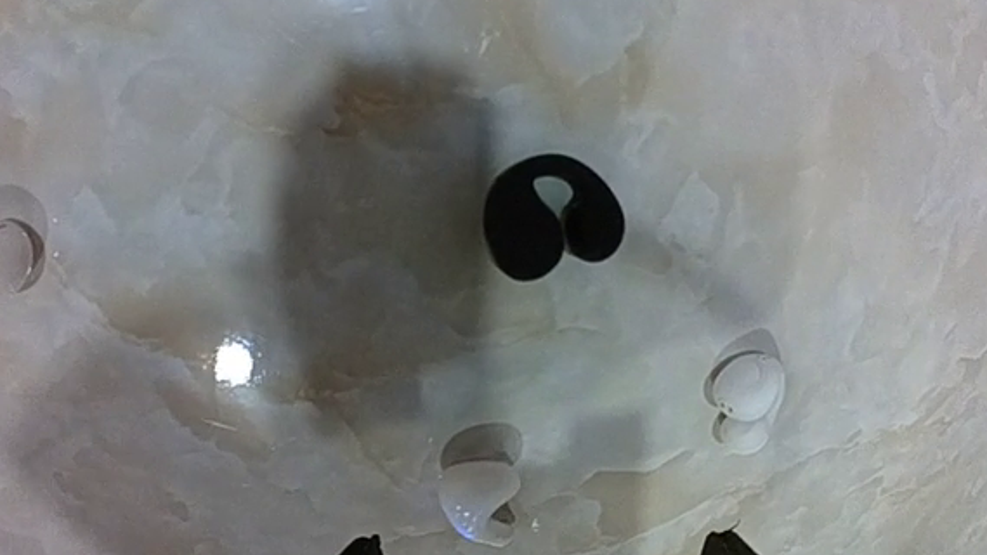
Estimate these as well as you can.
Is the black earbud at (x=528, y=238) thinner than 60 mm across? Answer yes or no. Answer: Yes.
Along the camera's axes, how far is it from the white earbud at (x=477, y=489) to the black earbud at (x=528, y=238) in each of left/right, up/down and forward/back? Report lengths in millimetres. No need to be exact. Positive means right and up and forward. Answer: [13, 59, -27]
